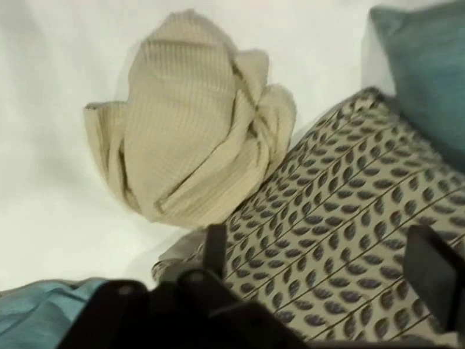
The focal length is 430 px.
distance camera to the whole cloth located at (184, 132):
58.2 centimeters
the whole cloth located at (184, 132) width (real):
29.2 centimeters
